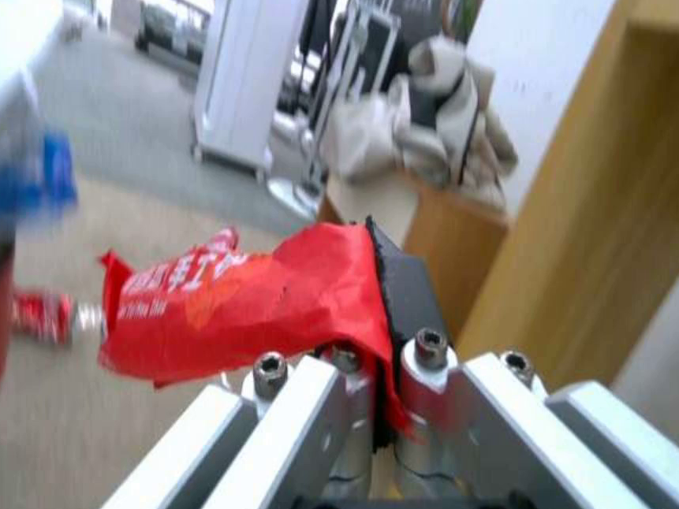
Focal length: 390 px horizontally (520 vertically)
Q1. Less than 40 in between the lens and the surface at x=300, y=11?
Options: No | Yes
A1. No

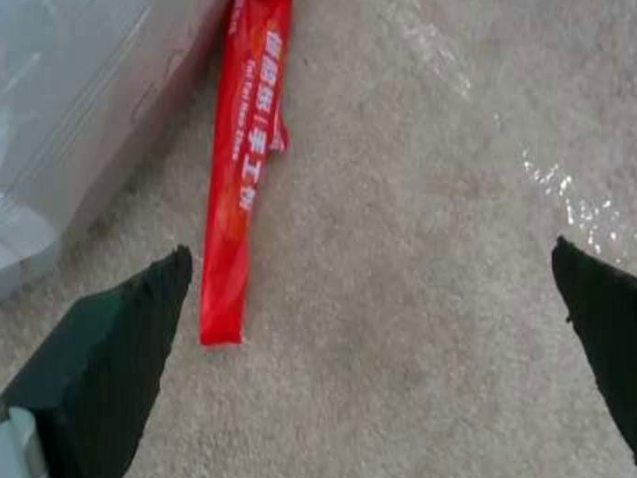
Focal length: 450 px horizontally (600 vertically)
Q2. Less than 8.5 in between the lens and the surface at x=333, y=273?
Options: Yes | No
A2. No

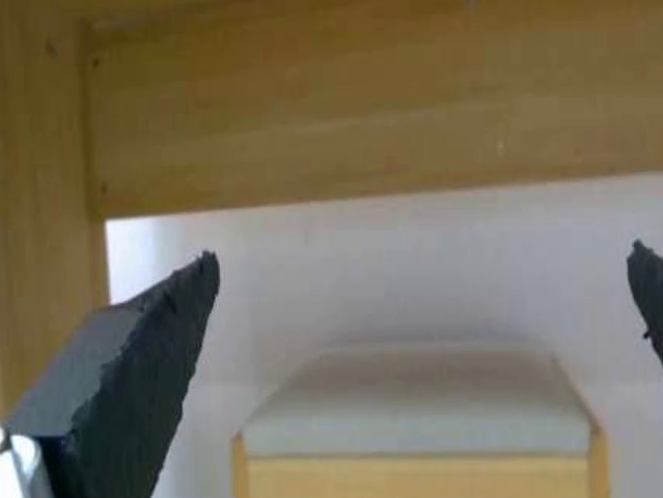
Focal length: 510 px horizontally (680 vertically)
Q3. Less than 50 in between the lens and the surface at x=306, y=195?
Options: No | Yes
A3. Yes

